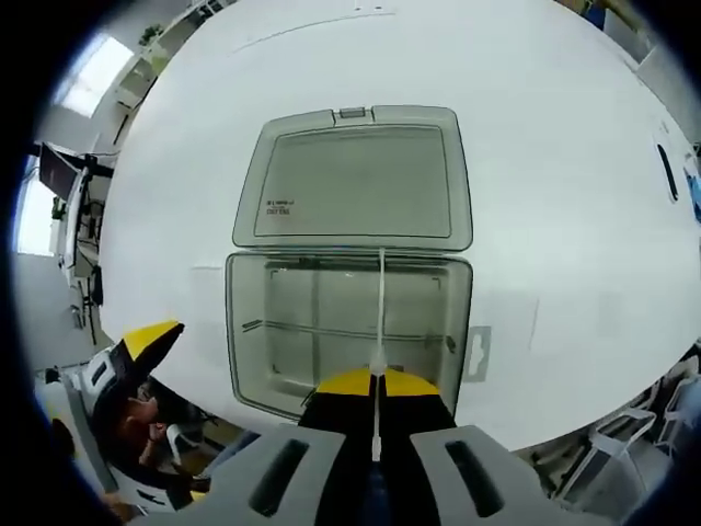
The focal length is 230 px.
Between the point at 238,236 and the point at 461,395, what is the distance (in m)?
0.22

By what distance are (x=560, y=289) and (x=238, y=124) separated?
38.3 centimetres

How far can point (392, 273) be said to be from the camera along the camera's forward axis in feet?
0.57

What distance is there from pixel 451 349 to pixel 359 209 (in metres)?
0.12

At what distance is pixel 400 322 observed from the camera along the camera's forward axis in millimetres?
172

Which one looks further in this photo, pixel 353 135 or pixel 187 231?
pixel 187 231

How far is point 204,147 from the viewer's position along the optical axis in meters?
0.21

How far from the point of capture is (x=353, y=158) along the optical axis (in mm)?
174

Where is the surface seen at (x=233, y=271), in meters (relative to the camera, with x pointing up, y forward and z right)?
(-0.003, 0.146, -0.097)

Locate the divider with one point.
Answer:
(381, 312)

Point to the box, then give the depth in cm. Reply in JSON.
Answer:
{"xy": [246, 329], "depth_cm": 16.2}

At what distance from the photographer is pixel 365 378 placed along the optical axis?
92 mm

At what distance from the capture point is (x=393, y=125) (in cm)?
16.4

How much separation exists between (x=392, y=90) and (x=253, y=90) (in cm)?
18.3

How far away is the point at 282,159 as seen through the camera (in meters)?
0.17

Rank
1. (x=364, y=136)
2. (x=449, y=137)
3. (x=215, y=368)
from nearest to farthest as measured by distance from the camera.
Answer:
(x=449, y=137) < (x=364, y=136) < (x=215, y=368)

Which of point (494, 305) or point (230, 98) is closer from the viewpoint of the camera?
point (494, 305)

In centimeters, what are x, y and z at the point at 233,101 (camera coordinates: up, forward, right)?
(22.2, 20.9, -18.1)

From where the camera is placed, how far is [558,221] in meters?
0.16
